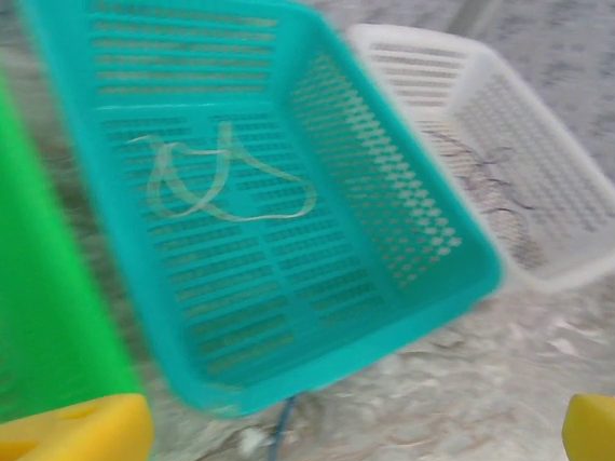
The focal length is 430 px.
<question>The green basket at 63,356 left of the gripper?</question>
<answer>Yes.</answer>
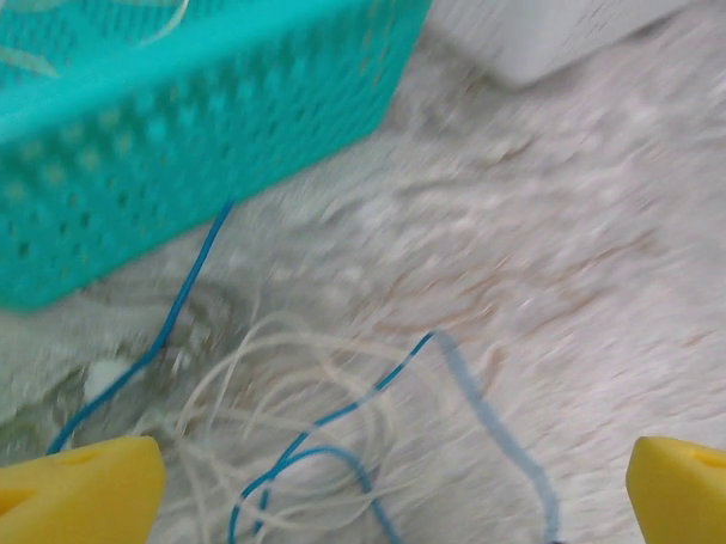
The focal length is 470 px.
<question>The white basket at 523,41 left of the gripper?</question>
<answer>No.</answer>
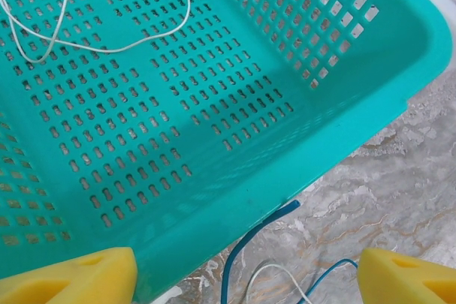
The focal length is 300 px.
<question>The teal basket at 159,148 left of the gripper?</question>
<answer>Yes.</answer>
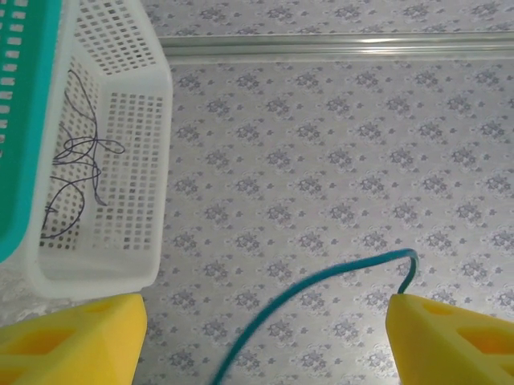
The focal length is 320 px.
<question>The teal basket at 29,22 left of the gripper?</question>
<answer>Yes.</answer>
